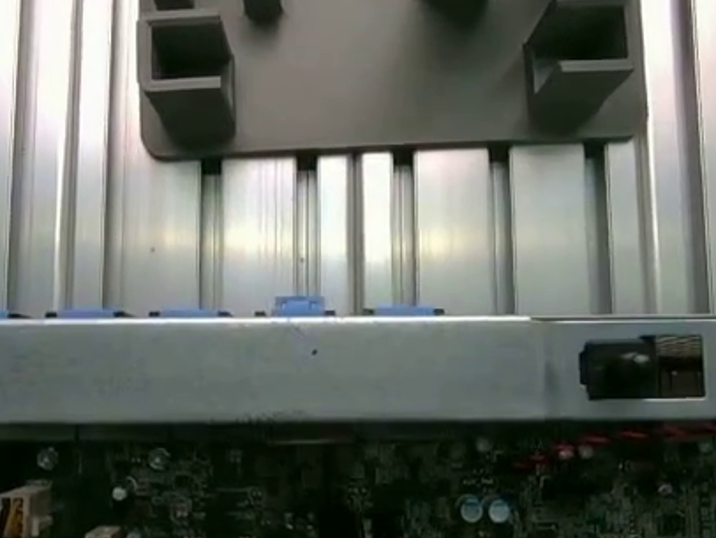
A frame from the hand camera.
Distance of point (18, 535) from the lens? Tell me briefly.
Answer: Around 0.219 meters.
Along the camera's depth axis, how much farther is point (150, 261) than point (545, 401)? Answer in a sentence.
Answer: Point (150, 261) sits 0.172 meters further back.
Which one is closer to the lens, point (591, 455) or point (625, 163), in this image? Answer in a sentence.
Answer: I'd say point (591, 455).
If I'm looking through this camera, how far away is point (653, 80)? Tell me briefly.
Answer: Looks like 0.304 meters.
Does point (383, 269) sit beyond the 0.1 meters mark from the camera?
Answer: Yep
